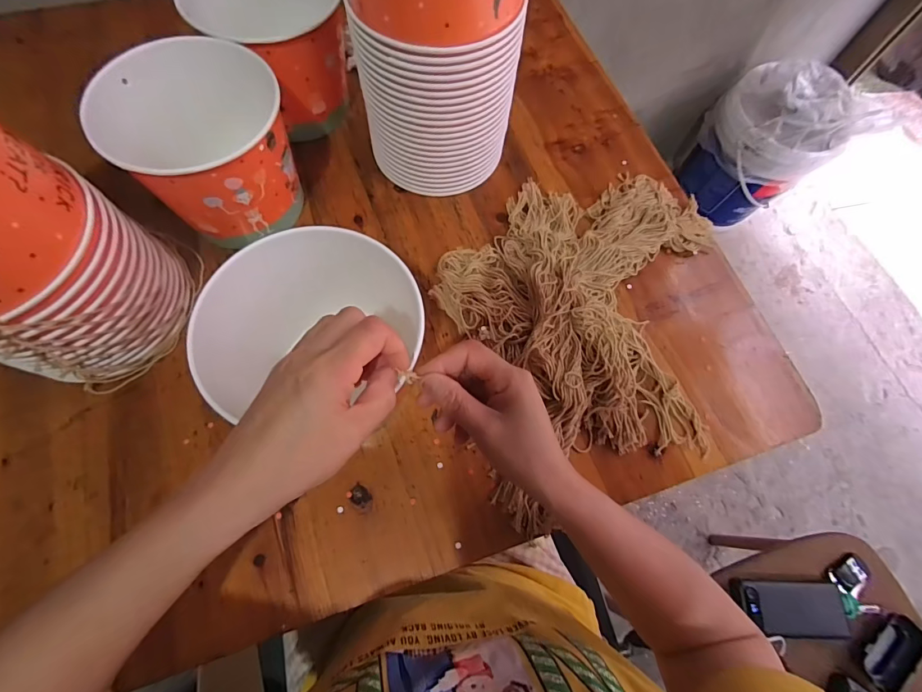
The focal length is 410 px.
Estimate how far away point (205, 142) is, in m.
0.357
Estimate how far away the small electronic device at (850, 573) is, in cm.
63.7
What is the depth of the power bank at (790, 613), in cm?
61.3
